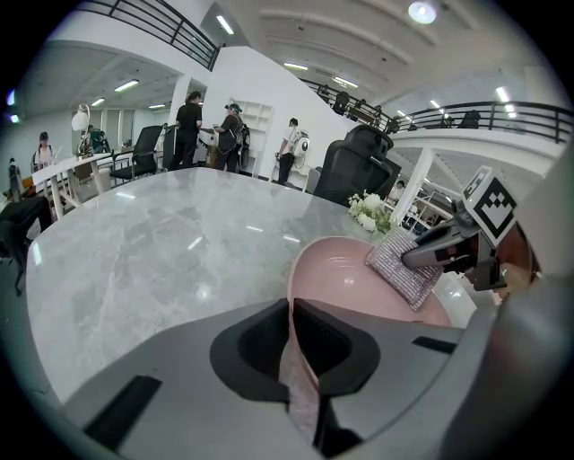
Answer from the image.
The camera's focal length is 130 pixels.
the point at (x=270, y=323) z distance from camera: 80 millimetres
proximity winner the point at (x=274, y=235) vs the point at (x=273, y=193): The point at (x=274, y=235)
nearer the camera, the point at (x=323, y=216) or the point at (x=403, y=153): The point at (x=323, y=216)
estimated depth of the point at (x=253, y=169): 3092 millimetres
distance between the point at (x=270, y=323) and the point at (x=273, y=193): 398 millimetres
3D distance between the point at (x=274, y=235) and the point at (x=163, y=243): 167 millimetres
